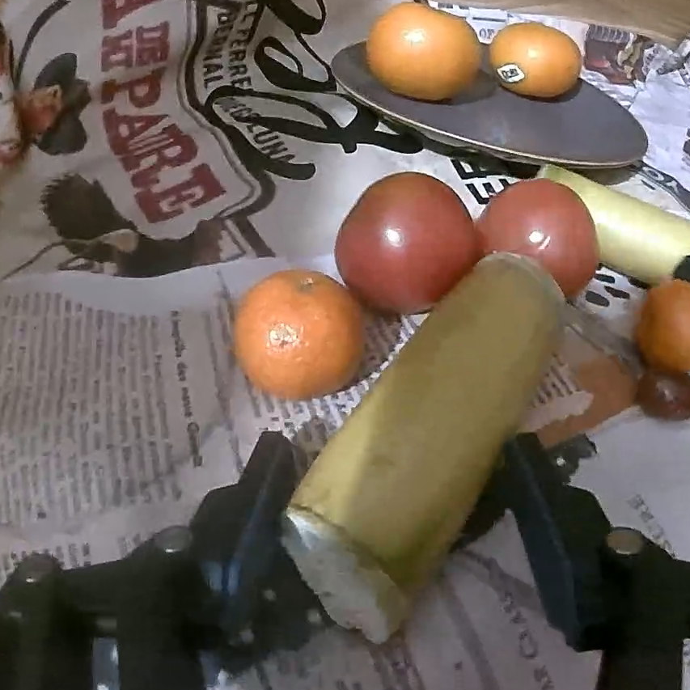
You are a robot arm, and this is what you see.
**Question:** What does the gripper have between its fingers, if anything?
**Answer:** A yellow-green cylindrical piece

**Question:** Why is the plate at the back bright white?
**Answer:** The plate at the back isn't white; it's dark grey.

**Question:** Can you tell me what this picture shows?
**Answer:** A black two-fingered gripper is around a thick yellow-green cylindrical piece with cut ends, with oranges, red tomato-like fruits and a dark plate on a newspaper-print surface.

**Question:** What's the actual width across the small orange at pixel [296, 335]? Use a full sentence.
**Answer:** The width of the small orange at pixel [296, 335] is 3.5 centimeters.

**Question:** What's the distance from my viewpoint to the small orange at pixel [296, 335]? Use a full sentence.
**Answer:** From the look of it, the small orange at pixel [296, 335] is 12.5 centimeters from the camera.

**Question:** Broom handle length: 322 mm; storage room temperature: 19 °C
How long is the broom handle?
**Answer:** 322 mm

